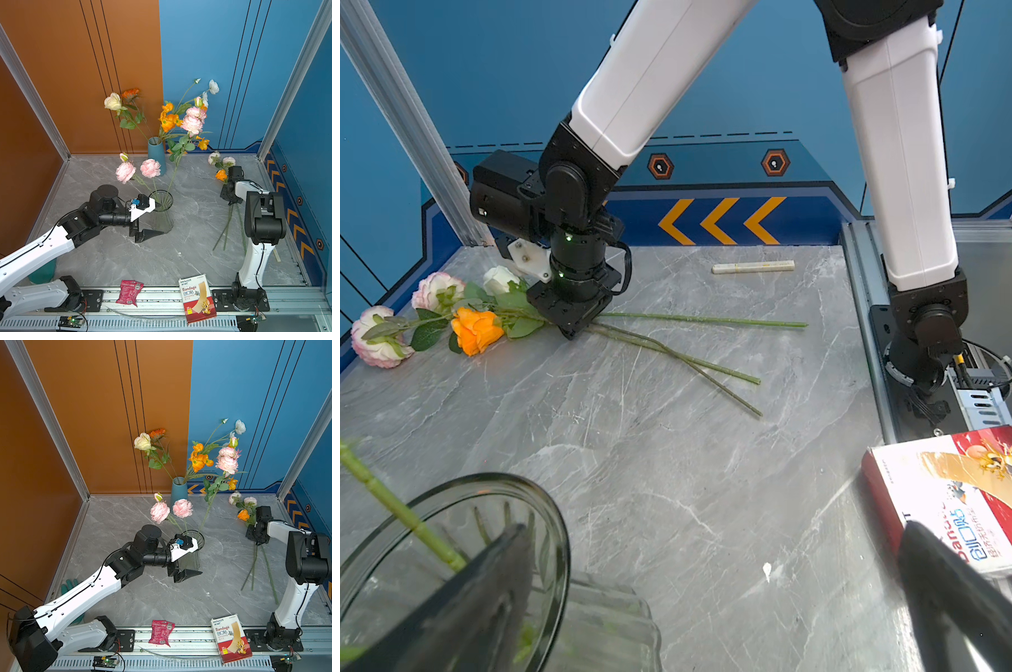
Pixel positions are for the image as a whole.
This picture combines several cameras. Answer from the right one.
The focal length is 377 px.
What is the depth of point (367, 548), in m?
0.163
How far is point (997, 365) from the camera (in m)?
0.450
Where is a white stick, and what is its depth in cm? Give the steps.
Location: (753, 266)
Edges: (711, 270), (794, 265)
Size in the image = √((794 − 711)² + (270 − 265)²) = 83 px
Actual size ≈ 13.4 cm
Depth = focal length × actual size / size in the image = 377 × 13.4 / 83 = 60.9 cm
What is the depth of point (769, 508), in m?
0.364
